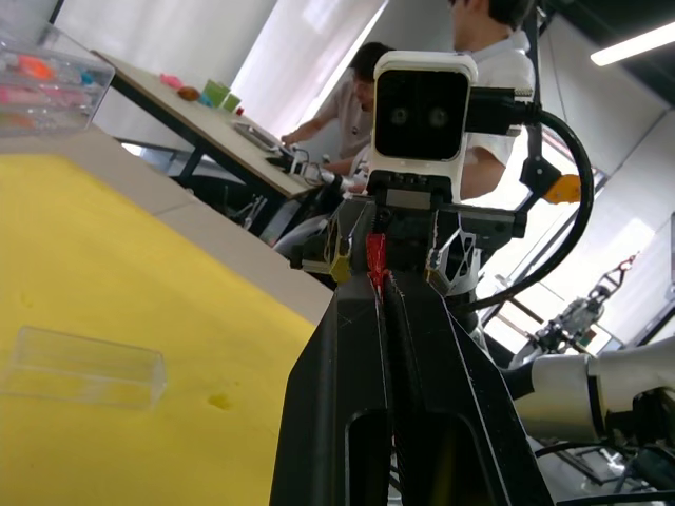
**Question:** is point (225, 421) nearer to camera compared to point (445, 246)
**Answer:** No

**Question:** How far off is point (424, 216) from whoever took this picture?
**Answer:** 0.19 metres

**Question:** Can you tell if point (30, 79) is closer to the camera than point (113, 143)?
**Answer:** Yes

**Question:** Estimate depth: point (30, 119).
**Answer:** 0.54 metres

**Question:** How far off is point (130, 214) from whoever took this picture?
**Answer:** 0.51 metres

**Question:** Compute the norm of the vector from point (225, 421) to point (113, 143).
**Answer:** 0.60 metres

